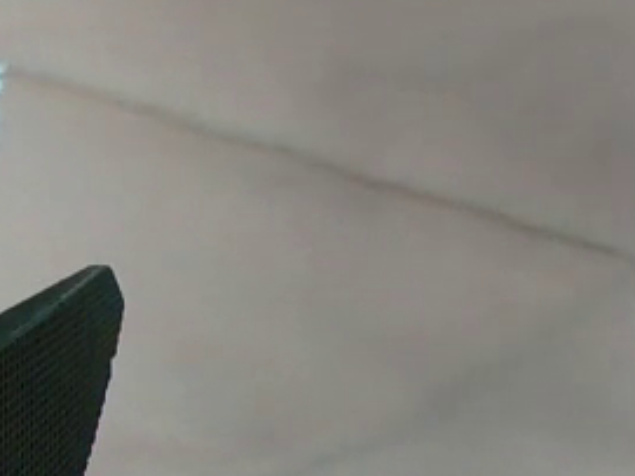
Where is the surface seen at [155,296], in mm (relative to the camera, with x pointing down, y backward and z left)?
(16, -266, 45)

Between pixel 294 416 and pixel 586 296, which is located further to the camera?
pixel 294 416

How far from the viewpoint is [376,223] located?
0.802ft

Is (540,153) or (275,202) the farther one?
(275,202)

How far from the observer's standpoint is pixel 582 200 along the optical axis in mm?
229

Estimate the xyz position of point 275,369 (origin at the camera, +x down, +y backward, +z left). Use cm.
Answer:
(3.6, -26.2, 1.1)

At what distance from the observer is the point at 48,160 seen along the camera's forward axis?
0.869 ft

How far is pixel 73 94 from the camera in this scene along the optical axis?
0.26 metres

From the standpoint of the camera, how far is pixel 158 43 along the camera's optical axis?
0.815 ft

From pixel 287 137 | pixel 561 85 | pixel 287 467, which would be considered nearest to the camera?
pixel 561 85

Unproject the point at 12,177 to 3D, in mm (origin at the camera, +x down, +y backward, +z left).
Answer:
(-18, -269, 87)

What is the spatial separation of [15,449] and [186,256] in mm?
149

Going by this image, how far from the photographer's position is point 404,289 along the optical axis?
24.7 cm

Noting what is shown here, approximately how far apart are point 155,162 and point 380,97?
66 mm

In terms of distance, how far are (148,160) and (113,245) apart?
0.089 feet

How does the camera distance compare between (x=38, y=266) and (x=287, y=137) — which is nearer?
(x=287, y=137)

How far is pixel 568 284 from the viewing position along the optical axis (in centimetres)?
23.5

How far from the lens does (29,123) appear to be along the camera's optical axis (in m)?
0.26

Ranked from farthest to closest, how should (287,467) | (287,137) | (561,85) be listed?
(287,467)
(287,137)
(561,85)

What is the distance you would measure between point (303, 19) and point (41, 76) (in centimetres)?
7.7

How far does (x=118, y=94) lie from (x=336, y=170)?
0.210ft

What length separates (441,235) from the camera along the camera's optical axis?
0.24m

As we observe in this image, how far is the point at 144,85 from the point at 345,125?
5.7 centimetres
